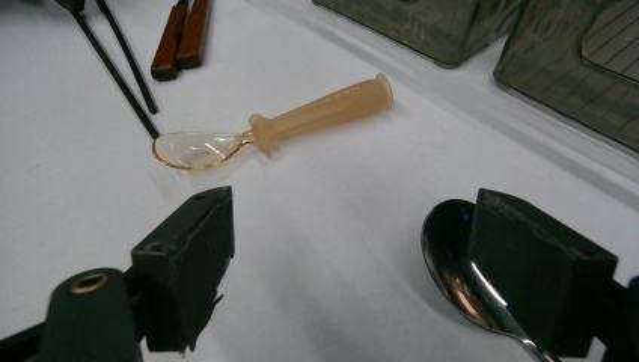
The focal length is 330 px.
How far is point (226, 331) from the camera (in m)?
0.12
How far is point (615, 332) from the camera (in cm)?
5.7
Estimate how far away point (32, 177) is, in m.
0.18
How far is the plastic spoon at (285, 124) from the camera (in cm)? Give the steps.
Actual span: about 12.8 cm
Edge pixels: (158, 160), (392, 95)
Span in pixels = sqrt((392 - 158)^2 + (160 - 95)^2) = 243 px
Depth = focal length * actual span / span in pixels = 330 * 12.8 / 243 = 17.4 cm
